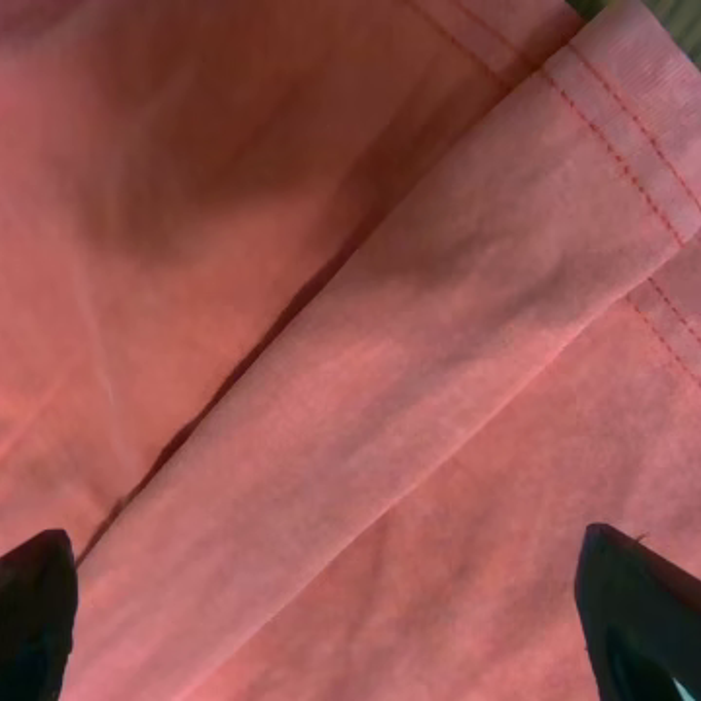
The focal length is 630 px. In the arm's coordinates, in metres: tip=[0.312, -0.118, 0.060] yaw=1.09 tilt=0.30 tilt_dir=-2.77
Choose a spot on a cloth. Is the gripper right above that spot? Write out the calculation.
Cloth: pixel (308, 293)
Where the gripper would land: (385, 425)
Error right in the image ~ -0.020 m
Error up in the image ~ 0.032 m
Image right, in the arm's axes = (cos(yaw), sin(yaw)) = (cos(1.09), sin(1.09)) = (0.462, 0.887)
Image up, in the arm's axes = (-sin(yaw), cos(yaw)) = (-0.887, 0.462)
Move = error right * image right + error up * image up = -0.020 * (0.462, 0.887) + 0.032 * (-0.887, 0.462) = (-0.038, -0.003) m
Goal = tip + move = (0.312, -0.118) + (-0.038, -0.003) = (0.274, -0.121) m
Length of the move = sqrt((-0.038)**2 + (-0.003)**2) = 0.038 m
Lined up (within 0.02 m)? 0.038 >= 0.02, so no
